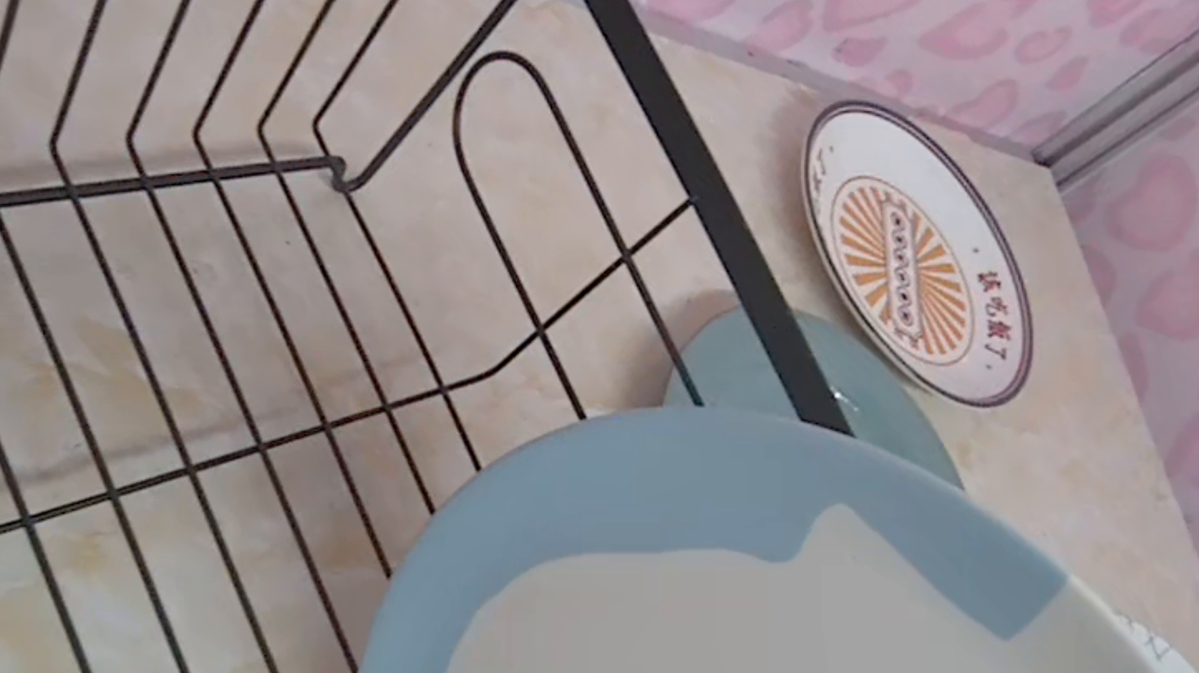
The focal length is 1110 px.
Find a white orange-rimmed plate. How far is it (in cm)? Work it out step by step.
Position in the image: (912, 244)
Opposite edges: (821, 113), (1011, 397)
Apparent size = √((1011 - 821)² + (397 - 113)²) = 342 px
Real size ≈ 20.2 cm
Distance from the camera = focal length · real size / apparent size = 1110 · 20.2 / 342 = 65.6 cm
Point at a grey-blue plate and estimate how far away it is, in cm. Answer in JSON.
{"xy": [879, 401], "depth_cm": 60.7}
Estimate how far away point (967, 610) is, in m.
0.251
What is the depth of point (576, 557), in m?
0.294
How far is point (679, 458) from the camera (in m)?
0.279
